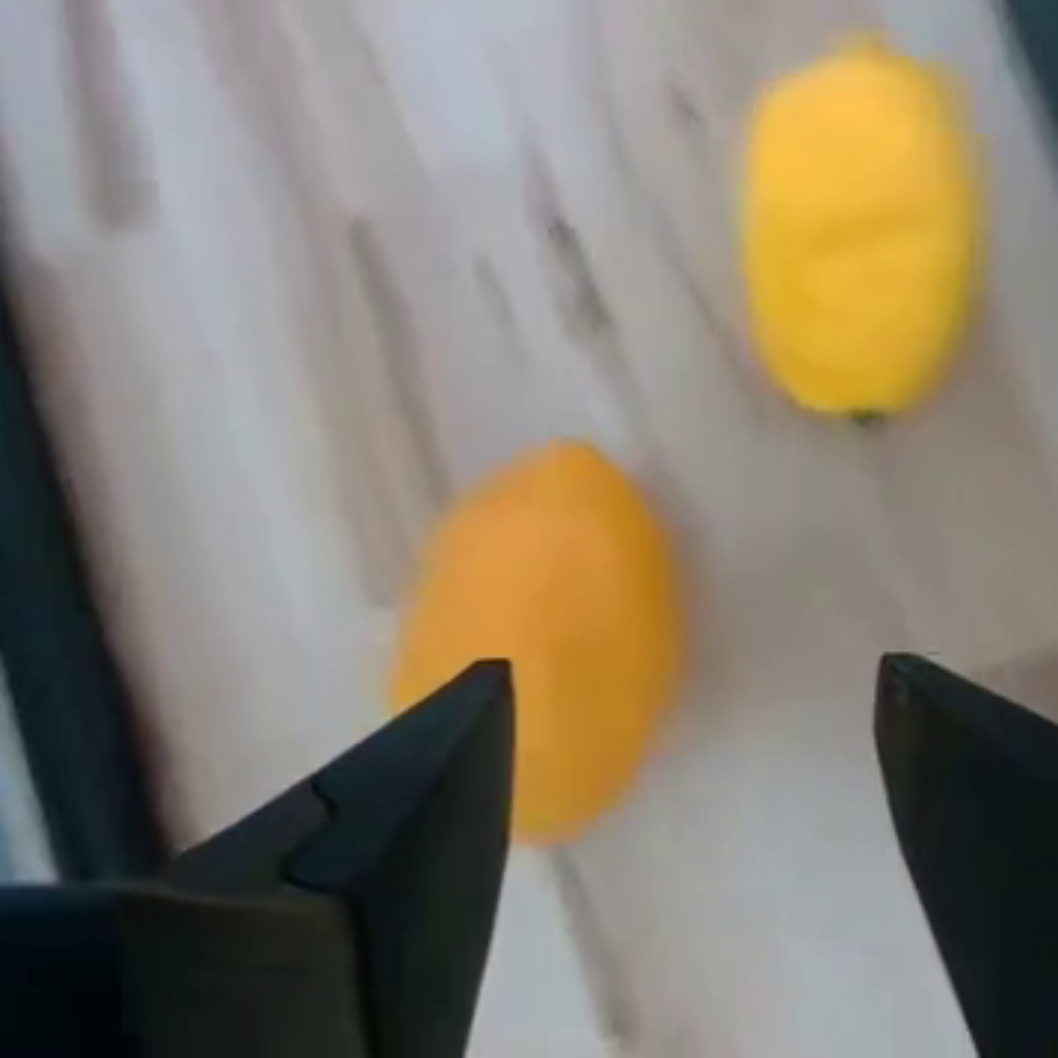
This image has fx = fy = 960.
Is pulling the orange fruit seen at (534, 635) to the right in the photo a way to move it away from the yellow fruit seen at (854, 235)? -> no
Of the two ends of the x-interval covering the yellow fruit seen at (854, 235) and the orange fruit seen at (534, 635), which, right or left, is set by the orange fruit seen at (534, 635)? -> left
